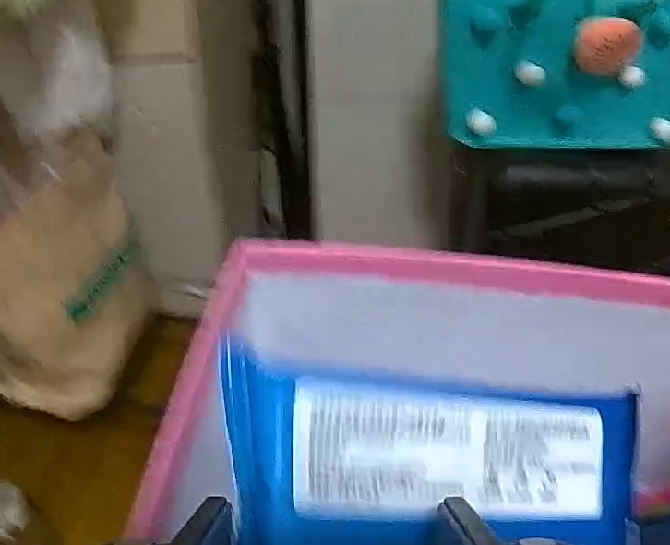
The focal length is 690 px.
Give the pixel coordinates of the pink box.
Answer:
(505, 271)

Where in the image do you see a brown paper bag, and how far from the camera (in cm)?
(42, 298), 87.1 cm

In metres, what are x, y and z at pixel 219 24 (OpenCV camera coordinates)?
(-0.180, -0.395, 1.036)

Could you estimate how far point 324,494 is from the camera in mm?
154

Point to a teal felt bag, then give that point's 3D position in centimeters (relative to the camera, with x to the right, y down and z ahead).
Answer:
(569, 51), at (25.2, -24.5, 69.6)

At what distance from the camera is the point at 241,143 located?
3.894 feet

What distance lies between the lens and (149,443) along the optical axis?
1.09 meters

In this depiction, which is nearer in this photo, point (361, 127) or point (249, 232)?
point (361, 127)

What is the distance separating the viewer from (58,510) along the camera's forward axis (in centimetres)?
98.0

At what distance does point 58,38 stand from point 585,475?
0.95m

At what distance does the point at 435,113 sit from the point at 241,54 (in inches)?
14.57

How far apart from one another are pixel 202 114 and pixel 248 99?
146mm

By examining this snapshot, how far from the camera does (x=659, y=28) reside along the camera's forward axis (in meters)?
0.67

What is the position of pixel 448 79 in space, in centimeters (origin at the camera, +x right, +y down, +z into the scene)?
(12.3, -21.1, 72.8)

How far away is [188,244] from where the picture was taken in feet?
3.97

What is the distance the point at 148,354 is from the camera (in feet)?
4.05

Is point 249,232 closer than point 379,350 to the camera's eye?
No

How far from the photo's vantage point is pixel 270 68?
1067 millimetres

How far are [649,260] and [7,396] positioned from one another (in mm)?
912

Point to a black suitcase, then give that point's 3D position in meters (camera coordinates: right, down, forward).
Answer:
(597, 208), at (0.308, -0.081, 0.774)

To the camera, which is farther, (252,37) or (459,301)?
(252,37)
